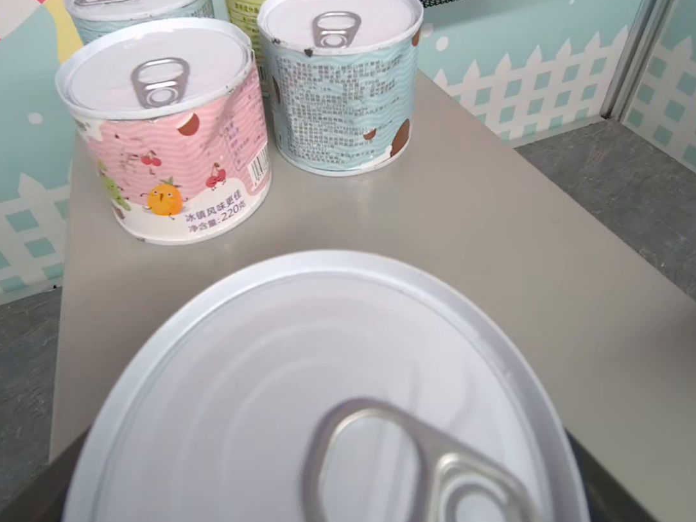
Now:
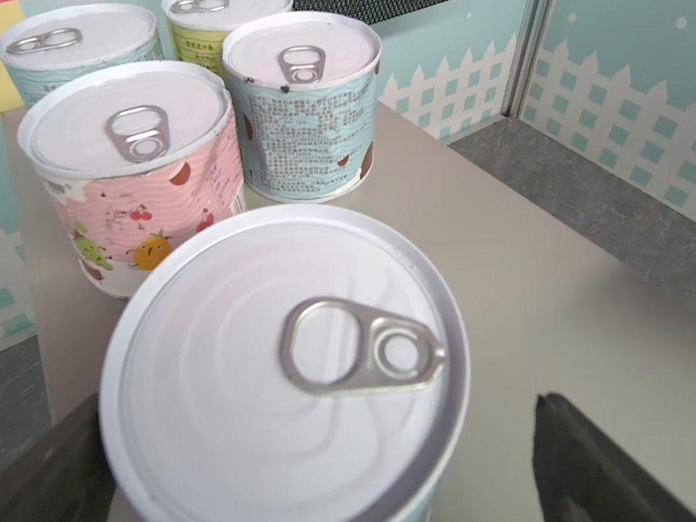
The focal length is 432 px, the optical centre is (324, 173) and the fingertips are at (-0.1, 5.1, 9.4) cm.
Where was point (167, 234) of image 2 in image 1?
[177, 183]
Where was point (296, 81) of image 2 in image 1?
[324, 45]
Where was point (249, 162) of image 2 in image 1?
[278, 127]
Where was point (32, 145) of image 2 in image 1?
[67, 85]
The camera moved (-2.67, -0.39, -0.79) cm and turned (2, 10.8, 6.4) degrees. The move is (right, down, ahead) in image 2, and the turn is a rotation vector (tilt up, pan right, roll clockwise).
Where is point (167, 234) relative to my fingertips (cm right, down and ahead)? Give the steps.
Same point in image 1: (177, 183)
Lens distortion: small
With the camera's turn undone = (177, 183) rotated by (-2, -10.8, -6.4) degrees = (82, 222)
Parallax in x = 82 − 167 = -85 px
Pixels from centre = 82 − 324 = -242 px
Depth = (focal length × move right − pixels from centre × move ahead) / parallax = (432 × (-2.67) − (-242) × (-0.79)) / (-85) = (-1153.44 − 191.18) / (-85) = -1344.62 / (-85) = 15.8 cm
Right of the camera = (x − centre x) × depth / focal length = (167 − 324) × 15.8 / 432 = -5.7 cm
Down from the camera = (y − centre y) × depth / focal length = (234 − 173) × 15.8 / 432 = 2.2 cm
Offset = (right, down, depth) − fingertips = (-5.7, 2.2, 15.8) − (-0.1, 5.1, 9.4) = (-5.6, -2.9, 6.4) cm
Would the fingertips close on that exact spot? no
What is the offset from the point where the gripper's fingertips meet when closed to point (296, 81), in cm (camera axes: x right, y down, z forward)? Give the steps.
Same point in image 1: (324, 45)
Lens distortion: small
With the camera's turn undone = (324, 45) rotated by (-2, -10.8, -6.4) degrees = (228, 64)
Parallax in x = 228 − 296 = -68 px
Pixels from centre = 228 − 324 = -96 px
Depth = (focal length × move right − pixels from centre × move ahead) / parallax = (432 × (-2.67) − (-96) × (-0.79)) / (-68) = (-1153.44 − 75.84) / (-68) = -1229.28 / (-68) = 18.1 cm
Right of the camera ≈ -1.2 cm
Down from the camera ≈ -3.6 cm
Offset = (right, down, depth) − fingertips = (-1.2, -3.6, 18.1) − (-0.1, 5.1, 9.4) = (-1.1, -8.7, 8.7) cm
Would the fingertips close on that exact spot? no
